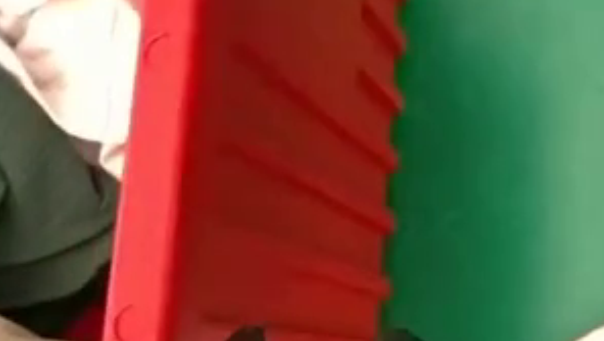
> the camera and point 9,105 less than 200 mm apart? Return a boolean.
False
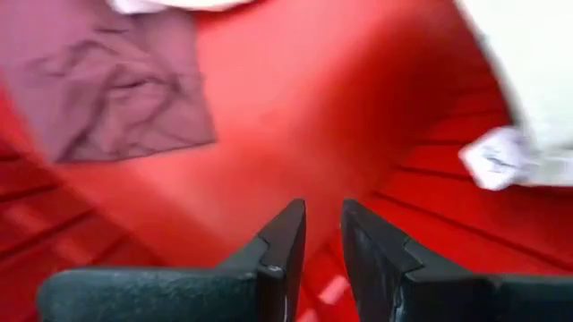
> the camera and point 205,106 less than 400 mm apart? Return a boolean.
True
